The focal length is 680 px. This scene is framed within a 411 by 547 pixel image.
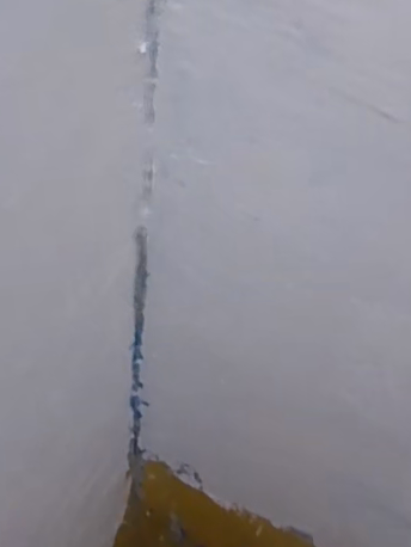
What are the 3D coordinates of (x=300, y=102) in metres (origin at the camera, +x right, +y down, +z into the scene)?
(0.064, -0.115, 0.484)

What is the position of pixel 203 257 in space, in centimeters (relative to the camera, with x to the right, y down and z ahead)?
(-0.2, -1.4, 63.4)

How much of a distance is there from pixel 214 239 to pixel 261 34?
0.195 m

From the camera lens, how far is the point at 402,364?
2.009ft

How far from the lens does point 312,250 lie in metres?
0.568

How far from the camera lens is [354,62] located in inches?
17.73

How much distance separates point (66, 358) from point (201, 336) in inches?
6.96

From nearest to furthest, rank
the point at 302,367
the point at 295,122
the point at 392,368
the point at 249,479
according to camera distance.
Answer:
the point at 295,122, the point at 392,368, the point at 302,367, the point at 249,479

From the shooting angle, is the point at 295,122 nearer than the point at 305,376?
Yes

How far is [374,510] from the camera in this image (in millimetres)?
788

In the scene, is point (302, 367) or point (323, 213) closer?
point (323, 213)

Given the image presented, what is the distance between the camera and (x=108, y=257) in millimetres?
582

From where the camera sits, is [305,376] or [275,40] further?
[305,376]

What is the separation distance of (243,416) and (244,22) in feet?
1.552

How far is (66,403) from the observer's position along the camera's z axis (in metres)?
0.632

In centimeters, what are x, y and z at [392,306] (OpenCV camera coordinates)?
(15.1, 2.8, 56.7)

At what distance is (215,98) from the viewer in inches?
19.92

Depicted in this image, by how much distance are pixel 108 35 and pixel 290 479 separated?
0.597m

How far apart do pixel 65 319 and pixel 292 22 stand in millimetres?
279

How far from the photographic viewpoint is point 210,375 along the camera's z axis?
0.773 m

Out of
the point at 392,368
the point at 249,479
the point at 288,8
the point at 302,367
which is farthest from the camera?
the point at 249,479

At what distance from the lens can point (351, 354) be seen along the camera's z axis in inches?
24.98

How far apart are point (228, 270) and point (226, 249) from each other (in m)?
0.027
